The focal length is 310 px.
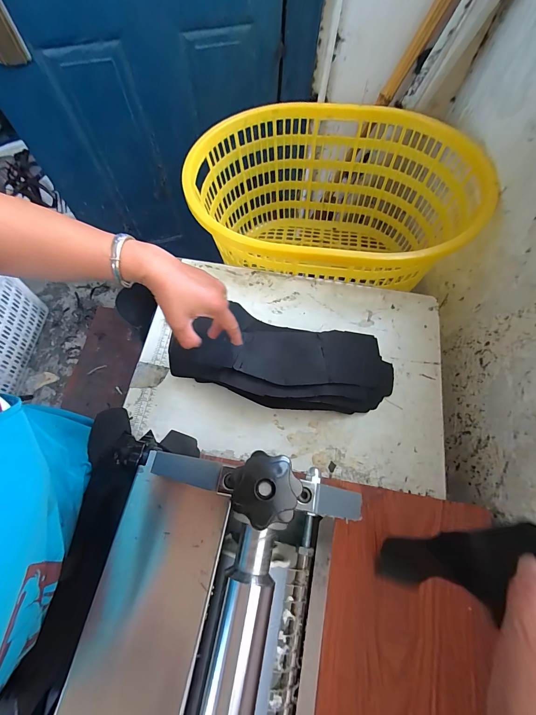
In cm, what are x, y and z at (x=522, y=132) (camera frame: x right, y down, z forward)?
(45.5, -40.2, 55.1)

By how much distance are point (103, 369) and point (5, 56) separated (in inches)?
37.55

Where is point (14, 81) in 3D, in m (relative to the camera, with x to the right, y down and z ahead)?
(-0.596, -0.649, 0.725)

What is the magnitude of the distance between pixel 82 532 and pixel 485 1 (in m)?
1.164

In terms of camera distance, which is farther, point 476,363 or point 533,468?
point 476,363

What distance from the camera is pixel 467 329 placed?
62.2cm

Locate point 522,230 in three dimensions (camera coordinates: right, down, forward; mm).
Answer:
(426, -213, 517)

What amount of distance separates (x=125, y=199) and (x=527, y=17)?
108.7 cm

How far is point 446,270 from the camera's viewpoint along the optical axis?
0.755m

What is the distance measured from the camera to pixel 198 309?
0.375 m

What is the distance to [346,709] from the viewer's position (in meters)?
0.401

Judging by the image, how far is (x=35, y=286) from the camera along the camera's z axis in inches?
56.32

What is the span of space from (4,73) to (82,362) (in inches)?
36.64

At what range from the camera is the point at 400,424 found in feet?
1.715

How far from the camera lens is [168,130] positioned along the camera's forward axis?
0.881 m

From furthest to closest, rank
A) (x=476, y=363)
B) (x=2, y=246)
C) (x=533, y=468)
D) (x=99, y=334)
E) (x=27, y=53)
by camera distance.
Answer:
(x=99, y=334) > (x=27, y=53) > (x=476, y=363) > (x=533, y=468) > (x=2, y=246)

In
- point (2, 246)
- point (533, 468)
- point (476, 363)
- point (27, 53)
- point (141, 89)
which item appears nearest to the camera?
point (2, 246)

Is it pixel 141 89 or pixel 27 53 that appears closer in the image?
pixel 27 53

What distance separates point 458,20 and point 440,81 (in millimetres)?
102

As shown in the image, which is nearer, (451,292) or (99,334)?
(451,292)

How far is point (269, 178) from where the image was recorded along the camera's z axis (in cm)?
86.9

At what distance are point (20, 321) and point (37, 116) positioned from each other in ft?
2.474

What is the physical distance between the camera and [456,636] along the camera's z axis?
0.426 metres
